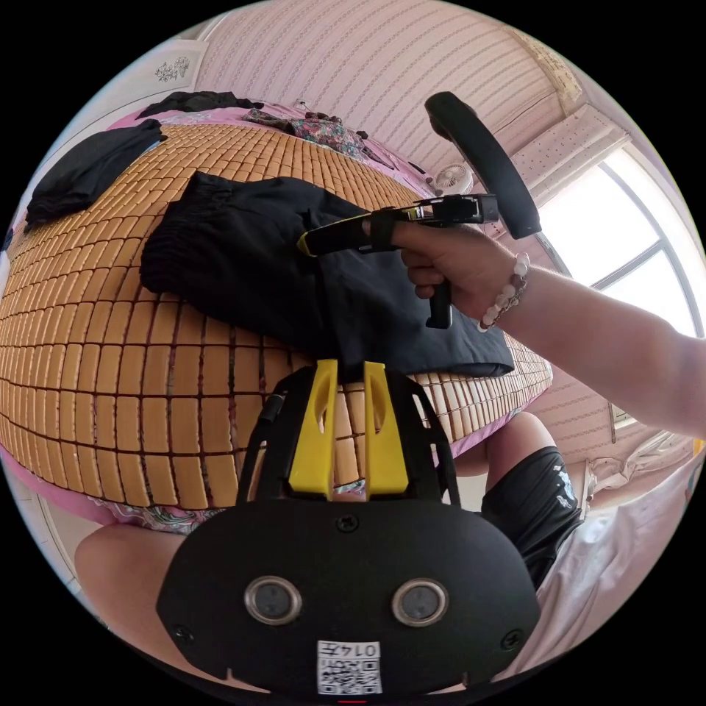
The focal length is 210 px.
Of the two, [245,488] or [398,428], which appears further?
[398,428]

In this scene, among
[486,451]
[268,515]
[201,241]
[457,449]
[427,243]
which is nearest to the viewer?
[268,515]

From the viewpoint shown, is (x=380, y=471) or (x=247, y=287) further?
(x=247, y=287)

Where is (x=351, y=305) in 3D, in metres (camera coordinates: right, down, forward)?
(-0.003, -0.049, 0.181)

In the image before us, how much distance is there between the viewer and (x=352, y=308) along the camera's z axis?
0.592 ft

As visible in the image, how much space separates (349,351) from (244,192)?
195 mm

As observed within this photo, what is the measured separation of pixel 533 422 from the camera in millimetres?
385

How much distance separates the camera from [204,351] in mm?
131

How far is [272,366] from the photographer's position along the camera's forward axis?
15.6 cm

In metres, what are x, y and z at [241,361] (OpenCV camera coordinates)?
(-0.087, 0.001, 0.144)

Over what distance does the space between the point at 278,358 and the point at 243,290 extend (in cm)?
6.1

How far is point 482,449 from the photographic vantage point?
434 millimetres

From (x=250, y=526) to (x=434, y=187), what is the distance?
1.436 meters

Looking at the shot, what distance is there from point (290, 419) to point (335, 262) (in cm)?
16.3

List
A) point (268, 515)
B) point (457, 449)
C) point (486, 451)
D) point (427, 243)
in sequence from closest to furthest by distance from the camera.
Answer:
point (268, 515)
point (427, 243)
point (457, 449)
point (486, 451)

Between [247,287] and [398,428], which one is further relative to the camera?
[247,287]

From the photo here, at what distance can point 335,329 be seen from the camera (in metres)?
0.166

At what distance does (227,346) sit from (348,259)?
147 millimetres

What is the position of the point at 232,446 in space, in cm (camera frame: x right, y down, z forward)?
(-8.4, 5.9, 11.9)

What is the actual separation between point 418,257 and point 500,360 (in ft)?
0.948

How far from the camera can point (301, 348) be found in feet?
0.553

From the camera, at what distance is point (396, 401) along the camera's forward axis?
9.4 cm

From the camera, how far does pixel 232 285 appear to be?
125 mm
